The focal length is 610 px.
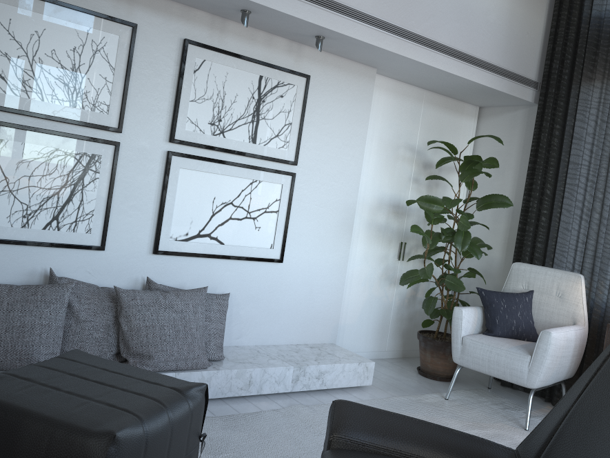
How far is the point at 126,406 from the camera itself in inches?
67.9

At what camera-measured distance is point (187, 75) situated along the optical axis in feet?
9.93

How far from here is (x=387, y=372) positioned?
3951mm

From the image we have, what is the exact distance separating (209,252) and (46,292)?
0.88 meters

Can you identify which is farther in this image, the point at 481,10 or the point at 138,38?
the point at 481,10

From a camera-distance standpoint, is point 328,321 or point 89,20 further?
point 328,321

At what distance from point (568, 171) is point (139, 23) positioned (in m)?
2.70

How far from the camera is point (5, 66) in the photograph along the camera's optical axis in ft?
8.33

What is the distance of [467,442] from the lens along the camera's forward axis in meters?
1.74

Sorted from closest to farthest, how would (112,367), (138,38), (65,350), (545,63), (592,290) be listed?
1. (112,367)
2. (65,350)
3. (138,38)
4. (592,290)
5. (545,63)

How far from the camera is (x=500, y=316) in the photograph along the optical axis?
11.7ft

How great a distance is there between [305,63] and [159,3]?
911mm

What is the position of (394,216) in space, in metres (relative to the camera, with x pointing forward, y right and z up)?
(4.18, 0.61, 0.09)

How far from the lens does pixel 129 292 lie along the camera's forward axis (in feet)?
9.15

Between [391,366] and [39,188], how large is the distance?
2.52 metres

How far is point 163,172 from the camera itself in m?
3.04

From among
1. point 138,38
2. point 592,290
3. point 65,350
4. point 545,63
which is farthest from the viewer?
point 545,63

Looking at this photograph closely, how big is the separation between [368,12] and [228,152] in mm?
1047

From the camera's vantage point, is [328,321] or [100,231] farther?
[328,321]

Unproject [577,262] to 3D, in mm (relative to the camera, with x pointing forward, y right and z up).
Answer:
(3705, 1636, -199)

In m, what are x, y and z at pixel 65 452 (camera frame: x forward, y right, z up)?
(1.56, -0.61, -0.57)

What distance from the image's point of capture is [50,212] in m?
2.73

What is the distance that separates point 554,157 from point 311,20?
190 centimetres
